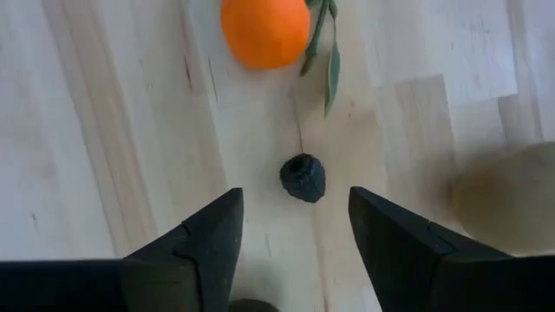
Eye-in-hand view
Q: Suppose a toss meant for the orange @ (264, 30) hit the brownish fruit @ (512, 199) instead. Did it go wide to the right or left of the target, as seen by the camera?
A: right
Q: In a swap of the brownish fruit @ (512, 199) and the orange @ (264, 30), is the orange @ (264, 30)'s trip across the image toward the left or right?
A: right
